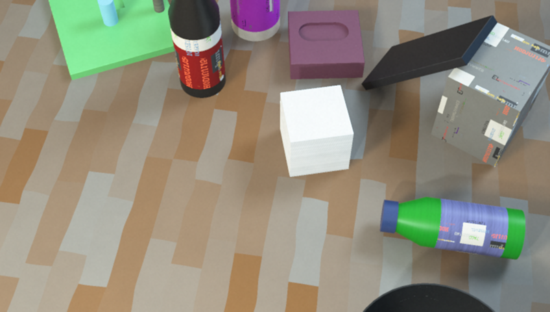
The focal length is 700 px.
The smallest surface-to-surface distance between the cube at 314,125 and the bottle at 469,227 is 5.9 centimetres.
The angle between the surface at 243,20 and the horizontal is 90 degrees.
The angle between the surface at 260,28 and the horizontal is 90 degrees.
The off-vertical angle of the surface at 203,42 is 0 degrees.
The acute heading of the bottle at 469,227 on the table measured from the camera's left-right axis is 9 degrees.
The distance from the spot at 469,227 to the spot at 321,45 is 26.7 centimetres.
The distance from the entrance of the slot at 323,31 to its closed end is 0.4 centimetres.
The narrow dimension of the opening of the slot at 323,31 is 2.8 centimetres.
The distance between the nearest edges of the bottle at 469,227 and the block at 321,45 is 17.3 centimetres.
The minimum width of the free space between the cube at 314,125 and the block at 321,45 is 6.0 centimetres.
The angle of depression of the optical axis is 56 degrees.
